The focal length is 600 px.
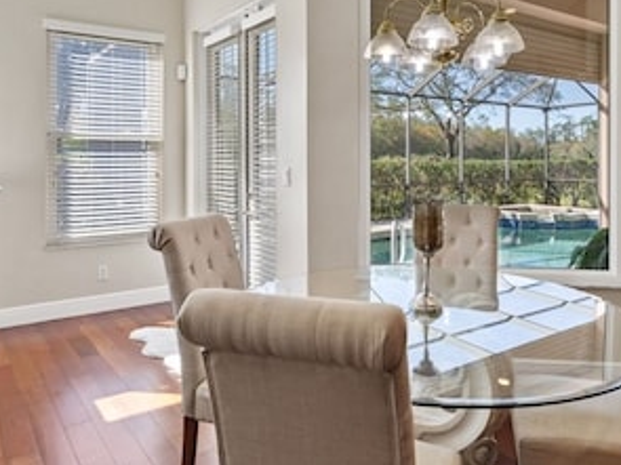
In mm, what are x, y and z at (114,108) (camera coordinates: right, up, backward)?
(-1544, 1007, -4806)

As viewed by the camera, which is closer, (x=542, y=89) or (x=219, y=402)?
(x=219, y=402)

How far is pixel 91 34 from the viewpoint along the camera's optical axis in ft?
15.1

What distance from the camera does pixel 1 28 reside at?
13.9 ft

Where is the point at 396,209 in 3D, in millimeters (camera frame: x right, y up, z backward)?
(492, 143, -3368)

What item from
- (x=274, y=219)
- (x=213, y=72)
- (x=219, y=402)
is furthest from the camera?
(x=213, y=72)

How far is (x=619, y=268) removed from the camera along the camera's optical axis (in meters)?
3.01

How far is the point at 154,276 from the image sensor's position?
5159mm

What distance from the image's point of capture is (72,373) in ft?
11.9

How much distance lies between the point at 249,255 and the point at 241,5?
1.76 meters

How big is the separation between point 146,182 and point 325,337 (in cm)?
428

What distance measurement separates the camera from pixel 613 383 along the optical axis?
1.51 m

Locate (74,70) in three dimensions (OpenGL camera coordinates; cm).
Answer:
(-178, 125, -458)

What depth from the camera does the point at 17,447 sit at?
280 centimetres

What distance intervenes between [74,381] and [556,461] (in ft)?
8.76

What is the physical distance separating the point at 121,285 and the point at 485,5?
3513 millimetres

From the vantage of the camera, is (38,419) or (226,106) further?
(226,106)

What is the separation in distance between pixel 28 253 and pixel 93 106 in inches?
46.9

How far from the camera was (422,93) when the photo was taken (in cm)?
323

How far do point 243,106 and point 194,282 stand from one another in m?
2.32

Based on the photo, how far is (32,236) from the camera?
180 inches

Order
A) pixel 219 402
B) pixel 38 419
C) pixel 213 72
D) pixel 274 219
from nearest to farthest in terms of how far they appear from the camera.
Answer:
pixel 219 402 < pixel 38 419 < pixel 274 219 < pixel 213 72

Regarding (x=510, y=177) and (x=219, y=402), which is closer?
(x=219, y=402)
